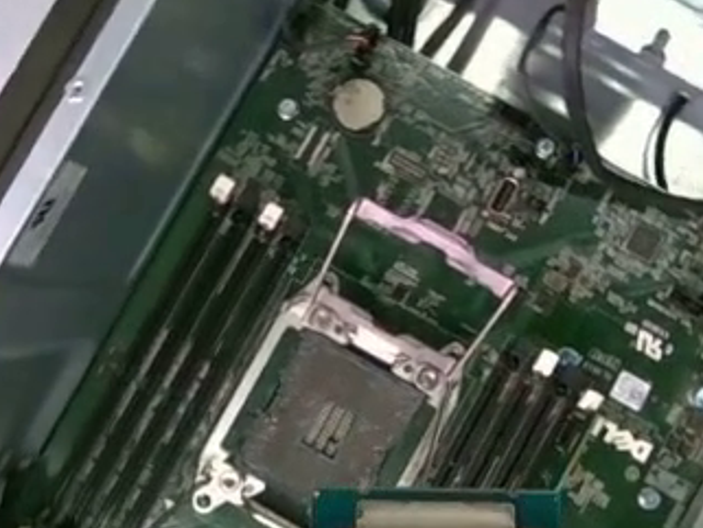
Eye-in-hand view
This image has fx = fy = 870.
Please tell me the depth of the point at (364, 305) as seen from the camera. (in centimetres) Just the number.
33.5
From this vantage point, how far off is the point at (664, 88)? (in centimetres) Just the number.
35.0
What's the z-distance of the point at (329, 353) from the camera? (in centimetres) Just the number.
33.0
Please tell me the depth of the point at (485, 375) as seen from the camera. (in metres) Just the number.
0.331
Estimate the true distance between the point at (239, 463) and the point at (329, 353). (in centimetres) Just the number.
5.3
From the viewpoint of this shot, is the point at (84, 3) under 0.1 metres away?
no
